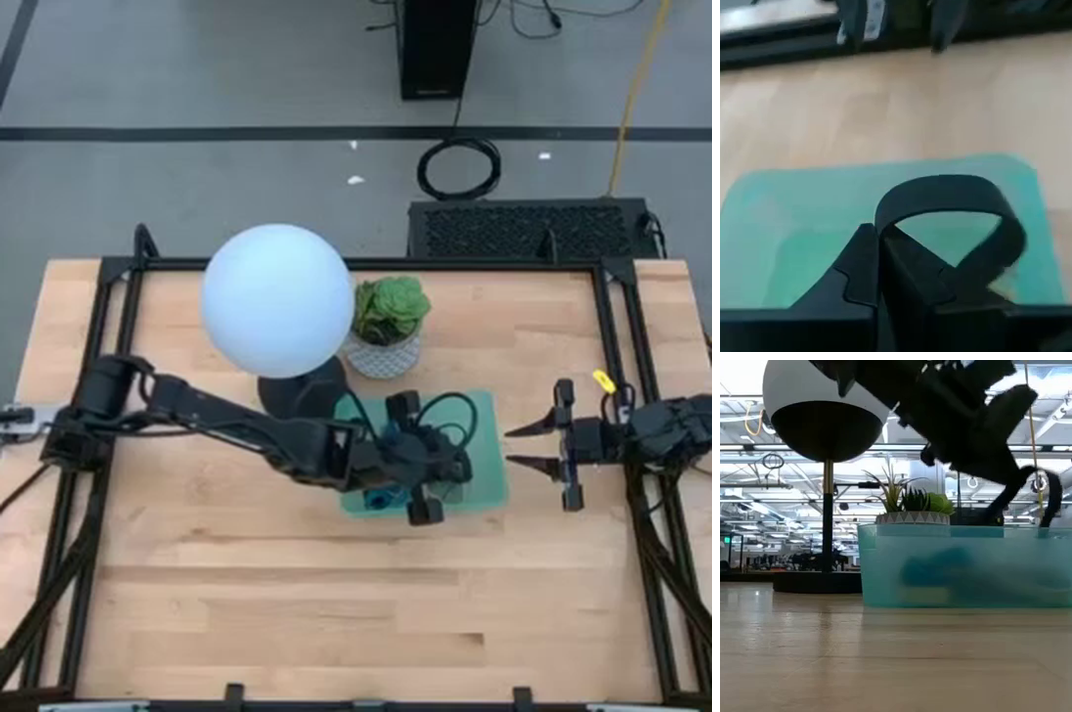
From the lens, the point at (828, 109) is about 0.334 m away.
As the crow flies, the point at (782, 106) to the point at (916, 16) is 0.172 m.
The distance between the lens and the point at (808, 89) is 0.360 m.
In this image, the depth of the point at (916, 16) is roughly 0.359 m.
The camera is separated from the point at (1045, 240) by 0.225 m.
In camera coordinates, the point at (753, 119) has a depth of 0.345 m.
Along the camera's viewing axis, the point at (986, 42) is 0.360 m out.
